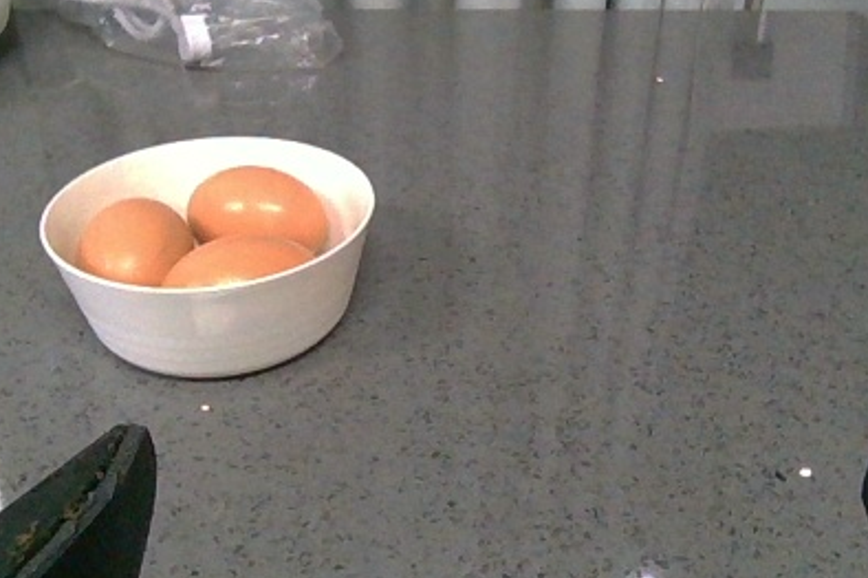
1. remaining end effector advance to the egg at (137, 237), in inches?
7.9
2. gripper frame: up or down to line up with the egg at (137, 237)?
down
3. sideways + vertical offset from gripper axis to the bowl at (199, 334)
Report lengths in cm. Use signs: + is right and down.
(-8.2, 9.7)
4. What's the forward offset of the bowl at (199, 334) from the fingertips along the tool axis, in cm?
16.1
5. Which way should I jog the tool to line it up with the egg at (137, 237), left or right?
left
